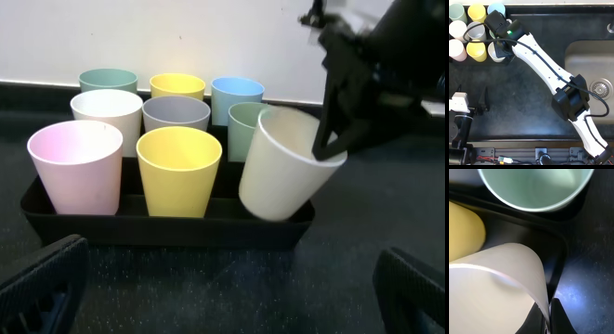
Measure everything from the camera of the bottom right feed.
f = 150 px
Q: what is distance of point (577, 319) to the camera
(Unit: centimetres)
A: Close to 17.9 cm.
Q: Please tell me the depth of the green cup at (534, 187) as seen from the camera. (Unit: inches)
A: 6.7 in.
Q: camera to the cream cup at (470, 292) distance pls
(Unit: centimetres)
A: The depth is 11.3 cm.
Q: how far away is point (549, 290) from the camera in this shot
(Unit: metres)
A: Maybe 0.182 m.
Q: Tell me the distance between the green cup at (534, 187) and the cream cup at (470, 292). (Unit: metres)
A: The distance is about 0.125 m.
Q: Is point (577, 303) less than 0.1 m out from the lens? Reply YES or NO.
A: NO
